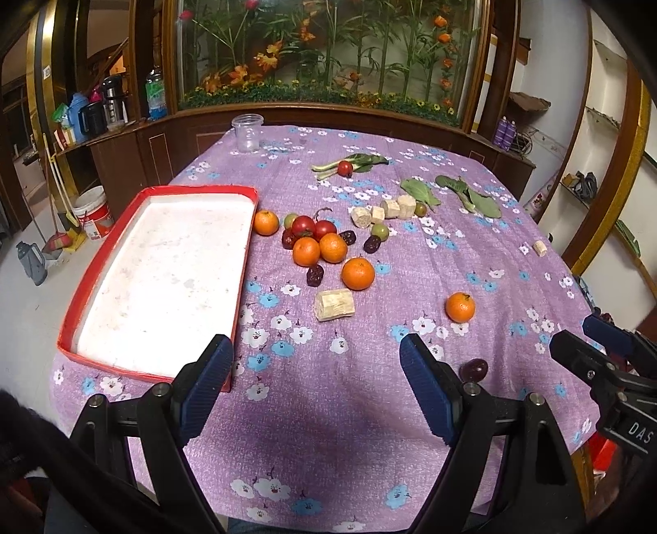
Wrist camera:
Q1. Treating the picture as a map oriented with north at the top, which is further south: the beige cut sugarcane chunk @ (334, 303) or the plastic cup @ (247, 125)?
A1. the beige cut sugarcane chunk

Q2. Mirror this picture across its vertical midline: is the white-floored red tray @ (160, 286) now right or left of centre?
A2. right

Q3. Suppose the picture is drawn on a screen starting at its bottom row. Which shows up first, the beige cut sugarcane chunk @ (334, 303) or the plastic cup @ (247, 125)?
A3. the beige cut sugarcane chunk

